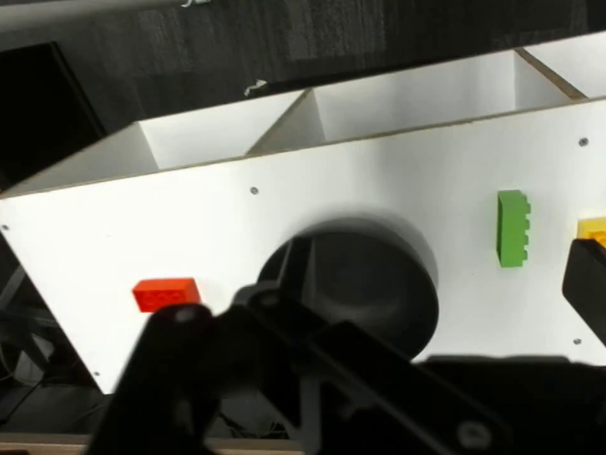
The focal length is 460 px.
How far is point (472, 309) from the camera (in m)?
0.49
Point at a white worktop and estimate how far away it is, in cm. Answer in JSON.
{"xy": [212, 233], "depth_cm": 48.9}
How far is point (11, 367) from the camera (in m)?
1.90
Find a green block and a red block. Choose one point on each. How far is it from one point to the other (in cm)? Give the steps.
Green block: pixel (509, 230), depth ~ 41.3 cm
Red block: pixel (167, 293), depth ~ 50.8 cm
Difference in the image plane ~ 34.9 cm
Depth difference = 50.8 - 41.3 = 9.5 cm
Total distance = sqrt(difference in the image plane**2 + depth difference**2) = sqrt(34.9**2 + 9.5**2) = 36.2 cm
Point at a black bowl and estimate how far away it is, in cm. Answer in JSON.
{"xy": [382, 283], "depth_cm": 46.6}
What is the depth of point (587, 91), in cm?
64.7
